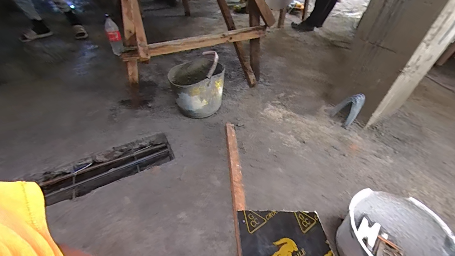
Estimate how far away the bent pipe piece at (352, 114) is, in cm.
116.6
